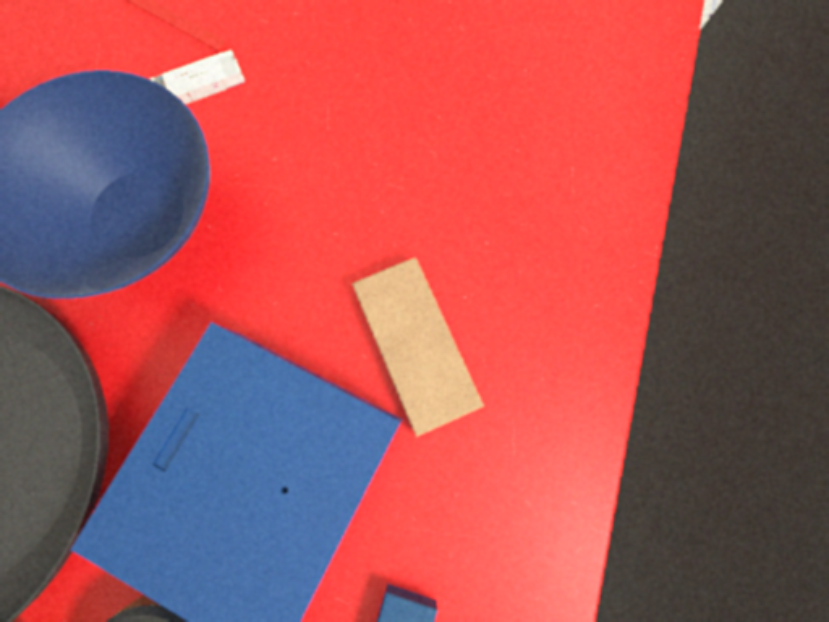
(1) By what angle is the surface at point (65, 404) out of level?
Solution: ~0 degrees
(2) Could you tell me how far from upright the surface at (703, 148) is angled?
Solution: ~0 degrees
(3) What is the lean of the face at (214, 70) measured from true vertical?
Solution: ~89 degrees
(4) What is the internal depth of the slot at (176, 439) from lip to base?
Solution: ~0.3 centimetres
